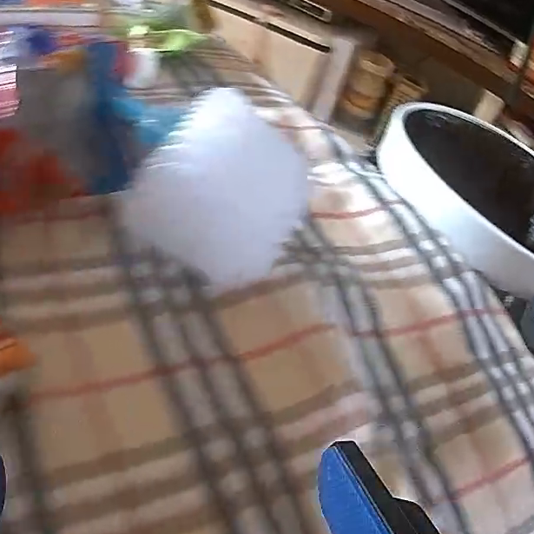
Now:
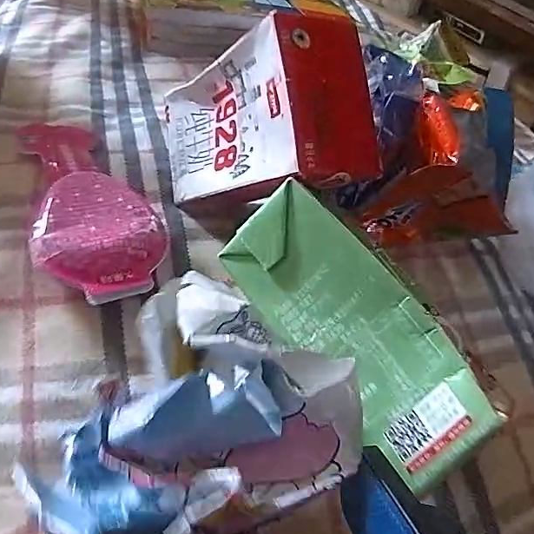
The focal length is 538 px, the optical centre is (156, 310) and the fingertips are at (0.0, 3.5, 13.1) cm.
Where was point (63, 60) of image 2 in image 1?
out of view
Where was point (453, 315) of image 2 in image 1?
[42, 276]
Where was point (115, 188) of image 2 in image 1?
out of view
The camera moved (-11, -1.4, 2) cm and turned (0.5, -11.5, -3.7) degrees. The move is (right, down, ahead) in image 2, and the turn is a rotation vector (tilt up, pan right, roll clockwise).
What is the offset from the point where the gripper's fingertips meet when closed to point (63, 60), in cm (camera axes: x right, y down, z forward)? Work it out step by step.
Match in image 1: out of view, so can't triangulate
Estimated depth ≈ 27.9 cm
Right of the camera ≈ -5.2 cm
Down from the camera ≈ -14.2 cm
From the fingertips = (right, down, depth) - fingertips = (-5.2, -14.2, 27.9) - (0.0, 3.5, 13.1) = (-5.2, -17.7, 14.8) cm
Between the fingers? no
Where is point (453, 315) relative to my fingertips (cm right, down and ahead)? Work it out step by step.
Match in image 1: (42, 276)
Lens distortion: too large to triangulate
Estimated depth ≈ 17.9 cm
Right of the camera ≈ 11.1 cm
Down from the camera ≈ 0.2 cm
From the fingertips = (right, down, depth) - fingertips = (11.1, 0.2, 17.9) - (0.0, 3.5, 13.1) = (11.1, -3.3, 4.8) cm
Between the fingers? no
